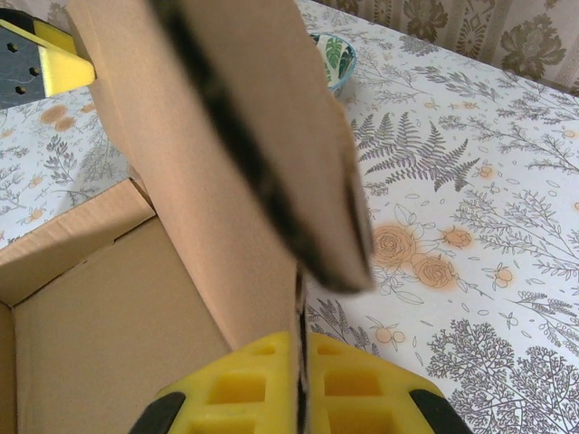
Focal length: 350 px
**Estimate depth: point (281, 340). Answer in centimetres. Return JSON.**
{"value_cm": 8.4}

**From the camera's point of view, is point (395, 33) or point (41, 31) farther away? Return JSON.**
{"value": "point (395, 33)"}

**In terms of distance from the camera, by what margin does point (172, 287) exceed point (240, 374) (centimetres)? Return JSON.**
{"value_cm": 22.6}

